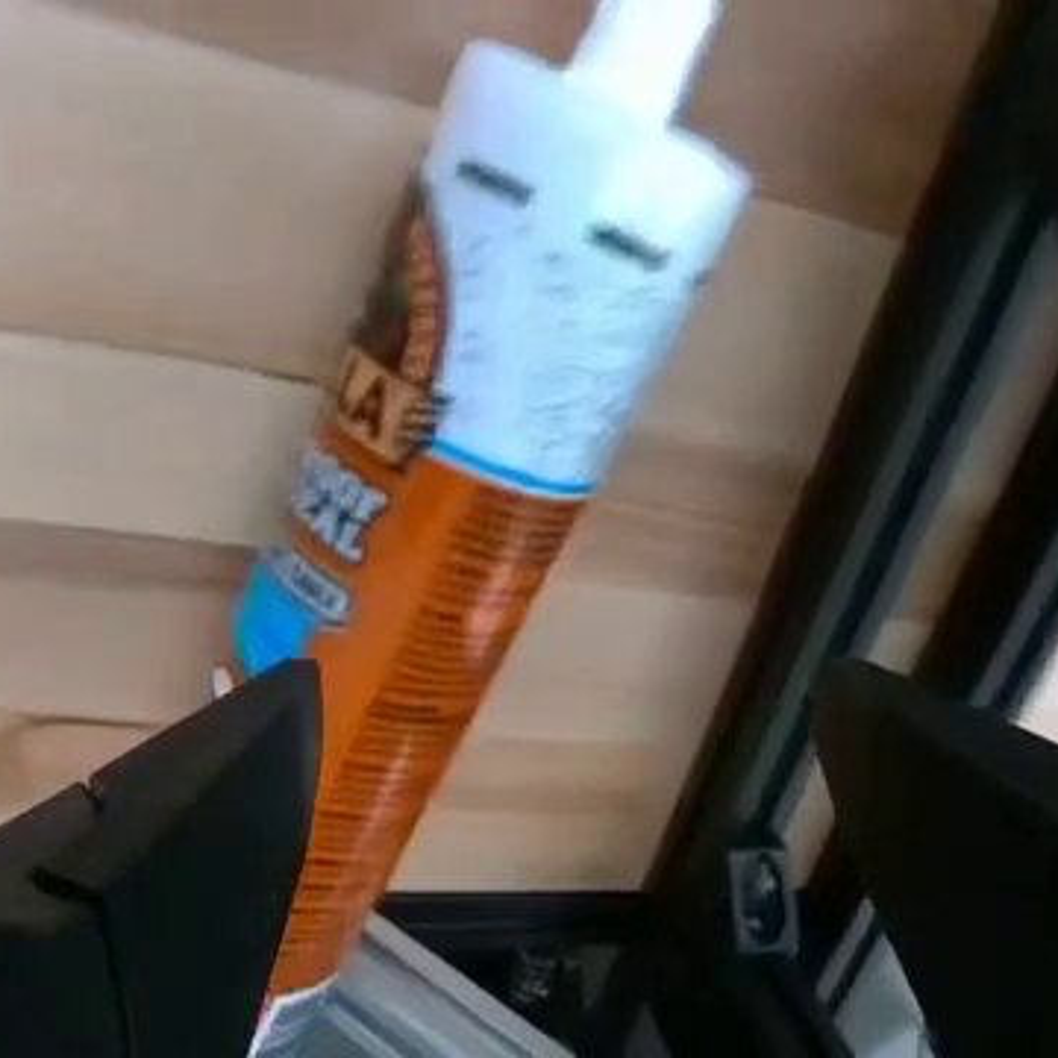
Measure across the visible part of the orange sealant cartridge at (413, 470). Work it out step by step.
Physical size ≈ 4.3 cm
Edges: (319, 432), (567, 532)
Size in the image = √((567 - 319)² + (532 - 432)²) = 267 px
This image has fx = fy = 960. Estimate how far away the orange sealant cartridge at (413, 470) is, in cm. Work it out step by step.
Depth = focal length × physical size / size in the image = 960 × 4.3 / 267 = 15.5 cm
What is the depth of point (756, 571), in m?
0.225
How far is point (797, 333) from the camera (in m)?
0.201
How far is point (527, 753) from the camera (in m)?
0.233
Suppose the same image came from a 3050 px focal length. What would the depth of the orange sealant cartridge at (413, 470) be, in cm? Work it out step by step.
Depth = focal length × physical size / size in the image = 3050 × 4.3 / 267 = 49.1 cm
